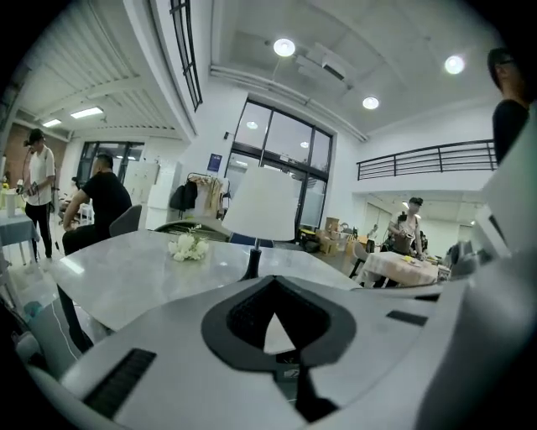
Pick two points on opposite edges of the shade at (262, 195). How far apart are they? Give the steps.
Real span: about 17.2 cm
Edges: (257, 237), (266, 167)
Apparent span = sqrt((266 - 257)^2 + (237 - 167)^2) = 71 px
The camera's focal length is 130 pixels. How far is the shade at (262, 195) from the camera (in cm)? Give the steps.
Depth = focal length * real span / apparent span = 130 * 17.2 / 71 = 31.5 cm
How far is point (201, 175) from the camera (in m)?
2.793
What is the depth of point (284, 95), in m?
3.205
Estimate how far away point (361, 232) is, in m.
4.517
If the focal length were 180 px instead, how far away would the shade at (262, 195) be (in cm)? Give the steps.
Depth = focal length * real span / apparent span = 180 * 17.2 / 71 = 43.6 cm
